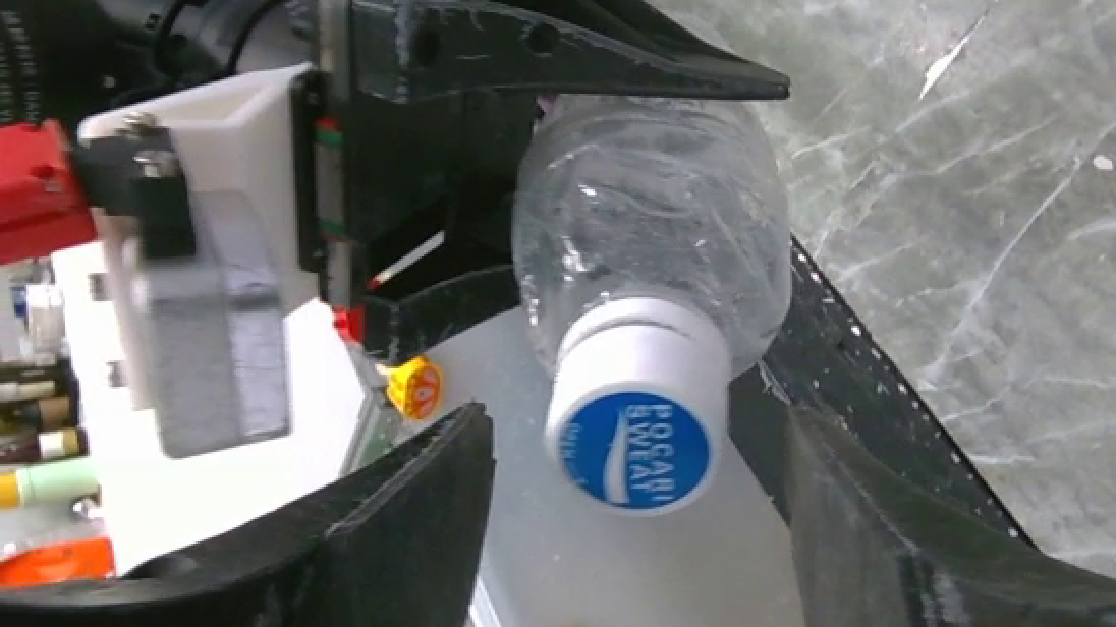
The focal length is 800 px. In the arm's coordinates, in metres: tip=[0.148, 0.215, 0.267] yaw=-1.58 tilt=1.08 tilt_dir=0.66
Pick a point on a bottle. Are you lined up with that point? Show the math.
Bottle: at (648, 218)
Spot straight below the gripper: (637, 416)
Gap right in the image ≈ -0.033 m
Gap up in the image ≈ 0.038 m
Image right, in the arm's axes = (cos(yaw), sin(yaw)) = (cos(-1.58), sin(-1.58)) = (-0.009, -1.000)
Image up, in the arm's axes = (-sin(yaw), cos(yaw)) = (1.000, -0.009)
Move = gap right × image right + gap up × image up = -0.033 × (-0.009, -1.000) + 0.038 × (1.000, -0.009) = (0.038, 0.033) m
New position = tip + move = (0.148, 0.215) + (0.038, 0.033) = (0.186, 0.248) m
Distance to move = √(0.038² + 0.033²) = 0.050 m
Lined up (within 0.02 m)? 0.050 ≥ 0.02, so no
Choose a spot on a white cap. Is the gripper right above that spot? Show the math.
White cap: at (644, 367)
Spot straight below the gripper: (637, 416)
Gap right in the image ≈ 0.008 m
Gap up in the image ≈ 0.011 m
Image right, in the arm's axes = (cos(yaw), sin(yaw)) = (cos(-1.58), sin(-1.58)) = (-0.009, -1.000)
Image up, in the arm's axes = (-sin(yaw), cos(yaw)) = (1.000, -0.009)
Move = gap right × image right + gap up × image up = 0.008 × (-0.009, -1.000) + 0.011 × (1.000, -0.009) = (0.011, -0.008) m
New position = tip + move = (0.148, 0.215) + (0.011, -0.008) = (0.159, 0.207) m
Distance to move = √(0.011² + (-0.008)²) = 0.014 m
Lined up (within 0.02 m)? 0.014 < 0.02, so yes
